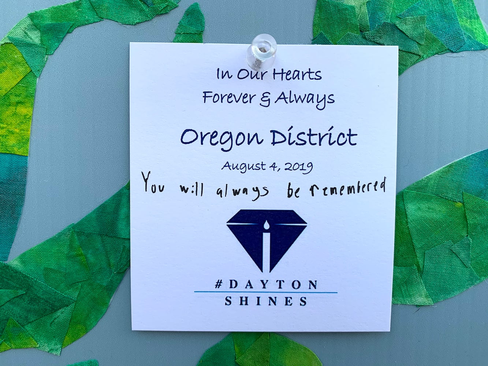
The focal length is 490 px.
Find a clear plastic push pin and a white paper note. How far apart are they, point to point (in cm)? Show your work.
Clear plastic push pin: pixel (261, 52), depth ~ 16.5 cm
White paper note: pixel (263, 187), depth ~ 17.3 cm
Gap across the image ~ 4.6 cm
Depth gap = 17.3 - 16.5 = 0.8 cm
Total distance = sqrt(gap across the image**2 + depth gap**2) = sqrt(4.6**2 + 0.8**2) = 4.7 cm
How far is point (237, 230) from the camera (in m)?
0.173
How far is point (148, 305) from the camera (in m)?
0.174
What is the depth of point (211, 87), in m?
0.172
